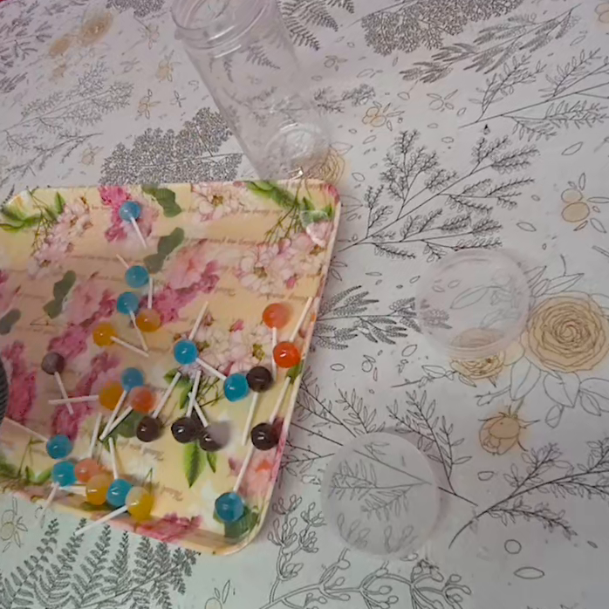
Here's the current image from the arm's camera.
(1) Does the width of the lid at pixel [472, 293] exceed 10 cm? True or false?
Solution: false
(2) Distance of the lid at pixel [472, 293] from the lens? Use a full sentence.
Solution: The distance between the camera and the lid at pixel [472, 293] comes out to 31.3 cm.
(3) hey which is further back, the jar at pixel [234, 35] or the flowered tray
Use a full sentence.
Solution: Between the jar at pixel [234, 35] and the flowered tray, the more distant from the lens is the flowered tray.
